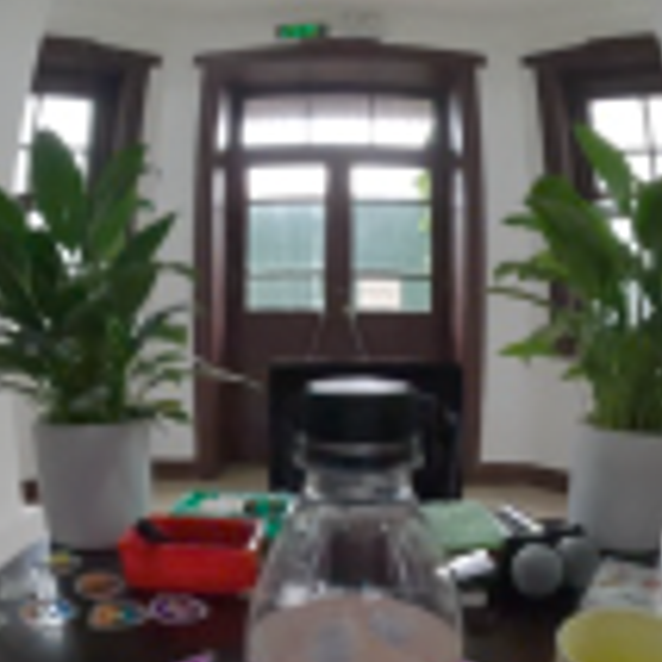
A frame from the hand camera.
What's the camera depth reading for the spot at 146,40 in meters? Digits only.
3.43

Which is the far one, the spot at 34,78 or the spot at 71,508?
spot at 34,78

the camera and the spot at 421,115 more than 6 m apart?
no

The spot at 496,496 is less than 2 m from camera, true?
no

